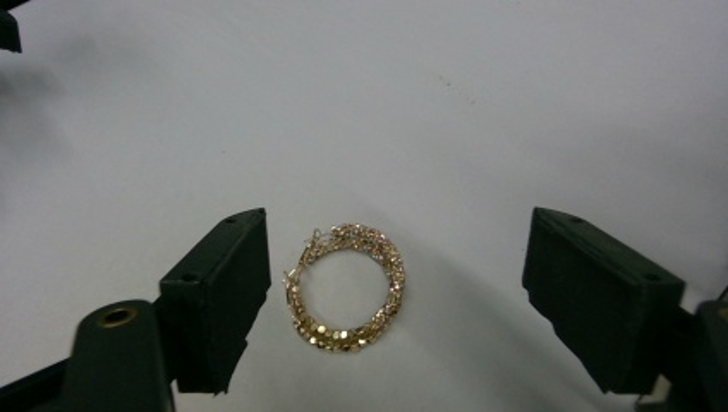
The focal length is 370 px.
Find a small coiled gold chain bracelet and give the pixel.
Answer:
(347, 287)

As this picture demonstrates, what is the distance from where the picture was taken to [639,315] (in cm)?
6.5

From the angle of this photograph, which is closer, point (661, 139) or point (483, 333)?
point (483, 333)

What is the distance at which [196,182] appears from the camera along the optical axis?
0.183 metres

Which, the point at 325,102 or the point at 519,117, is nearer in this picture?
the point at 519,117

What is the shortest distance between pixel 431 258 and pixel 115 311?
10.4cm

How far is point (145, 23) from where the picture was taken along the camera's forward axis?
0.281 meters

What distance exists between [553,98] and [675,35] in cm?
7.7

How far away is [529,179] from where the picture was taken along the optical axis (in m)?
0.155

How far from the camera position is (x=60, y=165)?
0.206 metres

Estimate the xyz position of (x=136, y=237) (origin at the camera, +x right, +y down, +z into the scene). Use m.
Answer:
(-0.104, 0.014, 0.170)

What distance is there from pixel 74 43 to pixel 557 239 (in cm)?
35.2

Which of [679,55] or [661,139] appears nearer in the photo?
[661,139]

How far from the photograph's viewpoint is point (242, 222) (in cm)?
8.9

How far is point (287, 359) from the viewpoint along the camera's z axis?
130 mm

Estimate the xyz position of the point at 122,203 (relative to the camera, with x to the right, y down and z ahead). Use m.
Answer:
(-0.118, -0.002, 0.183)

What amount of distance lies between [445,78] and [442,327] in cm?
13.0

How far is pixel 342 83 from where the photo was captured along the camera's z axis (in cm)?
20.7
